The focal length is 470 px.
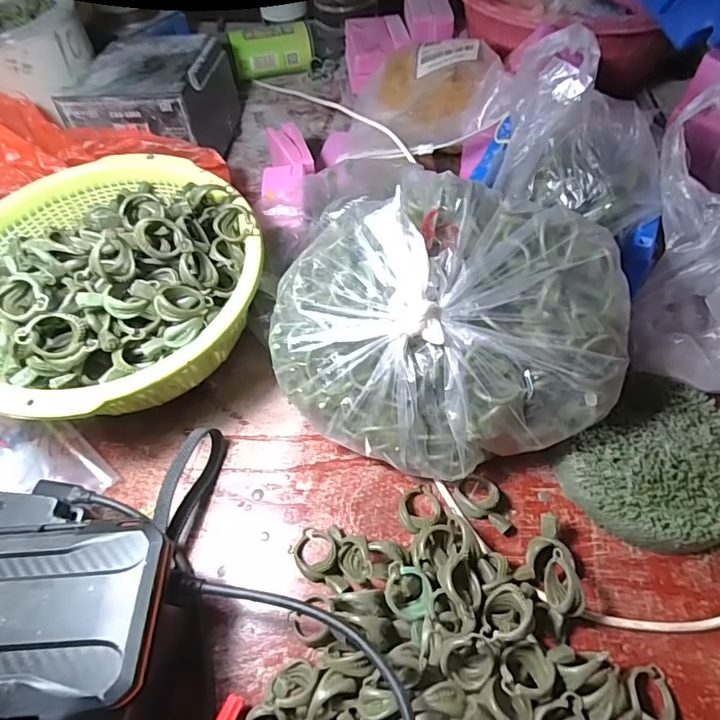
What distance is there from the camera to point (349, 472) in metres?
0.296

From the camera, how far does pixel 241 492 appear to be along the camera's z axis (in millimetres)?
293

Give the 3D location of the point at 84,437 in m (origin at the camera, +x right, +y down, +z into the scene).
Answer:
(-0.176, 0.049, 0.302)

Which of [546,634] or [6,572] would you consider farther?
[546,634]

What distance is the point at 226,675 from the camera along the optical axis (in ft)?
0.789

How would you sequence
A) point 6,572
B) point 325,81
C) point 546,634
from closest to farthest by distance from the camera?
point 6,572, point 546,634, point 325,81

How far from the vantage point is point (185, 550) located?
27.4 centimetres

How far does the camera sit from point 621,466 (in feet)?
0.869

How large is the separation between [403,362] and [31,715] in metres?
0.207

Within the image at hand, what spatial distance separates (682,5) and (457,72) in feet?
0.536

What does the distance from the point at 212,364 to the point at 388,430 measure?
0.415 feet

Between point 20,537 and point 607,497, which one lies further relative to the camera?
point 607,497

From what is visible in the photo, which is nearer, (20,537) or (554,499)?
(20,537)

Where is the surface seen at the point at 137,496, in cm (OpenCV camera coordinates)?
(-14.0, 8.6, 29.7)

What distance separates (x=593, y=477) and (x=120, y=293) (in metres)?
0.287

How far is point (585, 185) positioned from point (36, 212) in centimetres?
37.3

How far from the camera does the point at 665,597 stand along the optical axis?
24.8 centimetres

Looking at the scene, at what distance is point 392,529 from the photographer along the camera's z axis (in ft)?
0.903

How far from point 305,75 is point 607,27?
0.331m

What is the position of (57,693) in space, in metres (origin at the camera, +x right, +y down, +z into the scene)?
(-0.113, 0.124, 0.176)

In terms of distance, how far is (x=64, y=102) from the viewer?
40.3 cm

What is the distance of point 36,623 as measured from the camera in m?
0.194

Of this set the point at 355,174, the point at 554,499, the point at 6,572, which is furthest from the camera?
the point at 355,174
